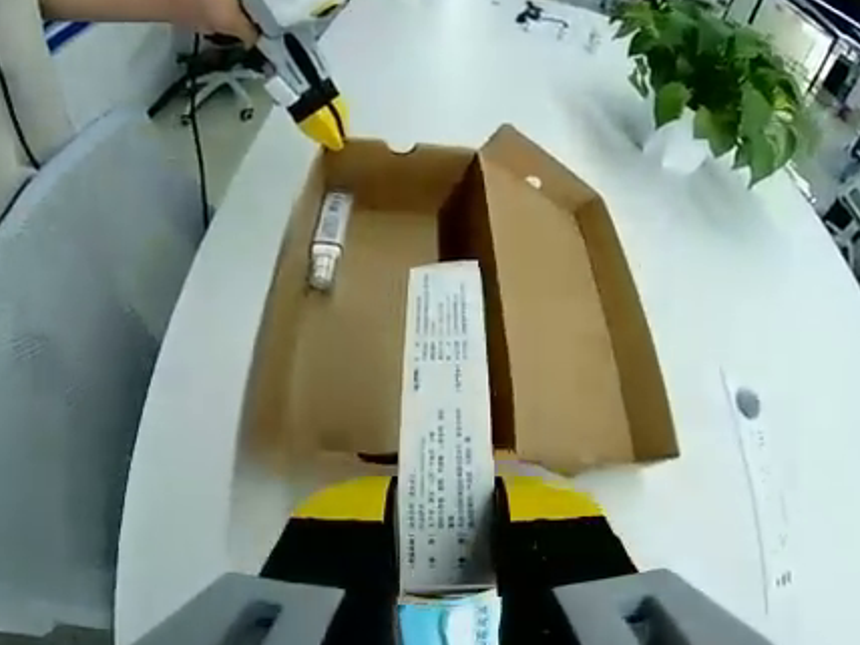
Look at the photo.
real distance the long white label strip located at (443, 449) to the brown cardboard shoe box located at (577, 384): 22.1 cm.
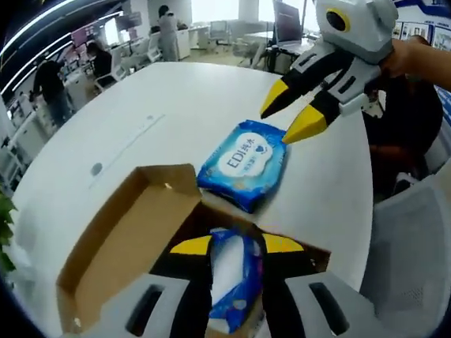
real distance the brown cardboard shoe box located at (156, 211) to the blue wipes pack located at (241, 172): 13.9 cm.
